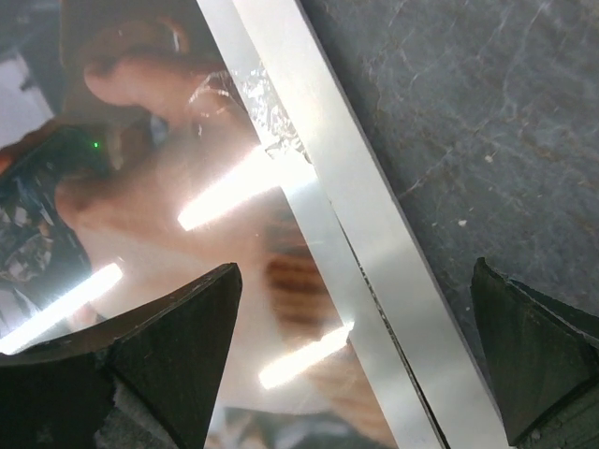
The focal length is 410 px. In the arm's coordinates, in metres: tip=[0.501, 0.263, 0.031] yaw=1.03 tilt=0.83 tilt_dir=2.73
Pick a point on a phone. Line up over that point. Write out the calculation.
Phone: pixel (26, 261)
Spot straight below the gripper: (358, 267)
Error right in the picture ≈ -0.159 m
Error up in the picture ≈ -0.002 m
Picture right, in the arm's axes = (cos(yaw), sin(yaw)) = (cos(1.03), sin(1.03)) = (0.515, 0.857)
Picture up, in the arm's axes = (-sin(yaw), cos(yaw)) = (-0.857, 0.515)
Move = error right × picture right + error up × picture up = -0.159 × (0.515, 0.857) + (-0.002) × (-0.857, 0.515) = (-0.080, -0.137) m
New position = tip + move = (0.501, 0.263) + (-0.080, -0.137) = (0.421, 0.126) m
Length of the move = √((-0.080)² + (-0.137)²) = 0.159 m
Already lined up (within 0.02 m)? 0.159 ≥ 0.02, so no
